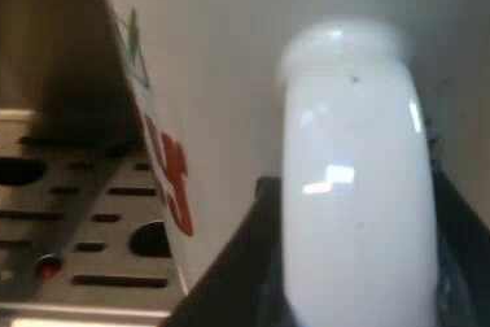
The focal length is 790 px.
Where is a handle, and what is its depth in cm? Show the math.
Pixel: (357, 193)
Endpoints: (282, 184), (430, 183)
Size in pixels = sqrt((430 - 282)^2 + (184 - 183)^2) = 148 px
True size: about 1.7 cm
Depth = focal length * true size / size in pixels = 790 * 1.7 / 148 = 9.1 cm
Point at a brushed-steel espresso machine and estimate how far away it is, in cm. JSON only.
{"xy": [43, 249], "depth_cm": 31.0}
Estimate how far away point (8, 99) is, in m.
0.381
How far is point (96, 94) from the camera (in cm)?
37.4
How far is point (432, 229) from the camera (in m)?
0.085
